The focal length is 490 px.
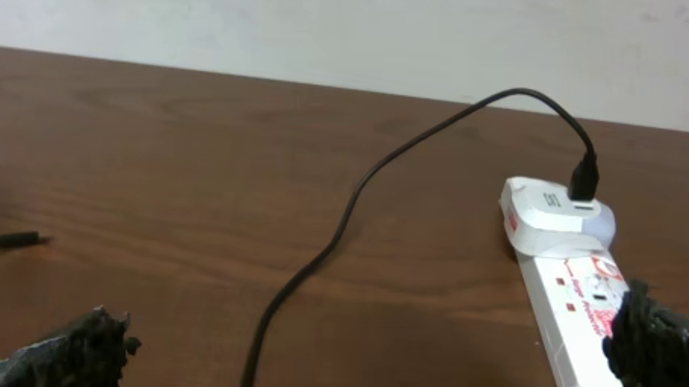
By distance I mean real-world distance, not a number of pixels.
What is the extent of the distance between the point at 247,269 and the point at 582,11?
0.466m

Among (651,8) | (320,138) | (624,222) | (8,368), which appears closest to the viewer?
(8,368)

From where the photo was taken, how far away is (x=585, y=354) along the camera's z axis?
0.272m

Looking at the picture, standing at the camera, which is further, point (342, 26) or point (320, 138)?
point (342, 26)

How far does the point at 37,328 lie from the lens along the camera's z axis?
0.288 meters

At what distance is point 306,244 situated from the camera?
1.194ft

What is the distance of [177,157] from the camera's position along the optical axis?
446mm

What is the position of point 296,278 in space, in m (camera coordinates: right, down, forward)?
(-0.032, 0.057, 0.331)

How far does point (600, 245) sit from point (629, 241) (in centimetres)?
9.0

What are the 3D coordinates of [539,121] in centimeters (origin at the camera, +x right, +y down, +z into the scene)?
(22.8, -8.4, 56.5)

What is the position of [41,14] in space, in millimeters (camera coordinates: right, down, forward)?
(-372, -221, 597)

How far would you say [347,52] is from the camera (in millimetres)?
590

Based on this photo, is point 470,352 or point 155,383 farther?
point 470,352

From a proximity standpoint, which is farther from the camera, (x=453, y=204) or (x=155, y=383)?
(x=453, y=204)

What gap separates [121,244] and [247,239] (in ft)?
0.286

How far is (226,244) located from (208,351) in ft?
0.300

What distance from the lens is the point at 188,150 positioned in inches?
18.10

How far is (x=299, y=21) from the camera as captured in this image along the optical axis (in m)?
0.573

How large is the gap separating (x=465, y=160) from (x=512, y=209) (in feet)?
0.447

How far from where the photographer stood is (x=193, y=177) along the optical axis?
0.423 meters

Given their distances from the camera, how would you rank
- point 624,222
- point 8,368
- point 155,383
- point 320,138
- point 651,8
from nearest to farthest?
point 8,368, point 155,383, point 624,222, point 320,138, point 651,8

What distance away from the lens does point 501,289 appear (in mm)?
339

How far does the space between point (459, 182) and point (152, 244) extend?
0.861 ft
